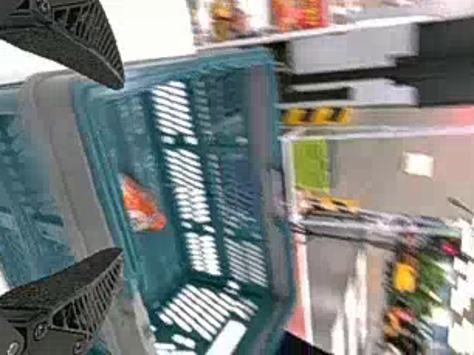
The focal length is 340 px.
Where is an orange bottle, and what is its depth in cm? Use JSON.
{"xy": [141, 206], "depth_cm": 55.0}
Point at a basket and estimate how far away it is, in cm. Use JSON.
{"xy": [267, 175], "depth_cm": 52.3}
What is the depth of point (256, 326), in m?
0.550
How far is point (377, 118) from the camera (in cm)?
208.7
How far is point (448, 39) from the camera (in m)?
1.179
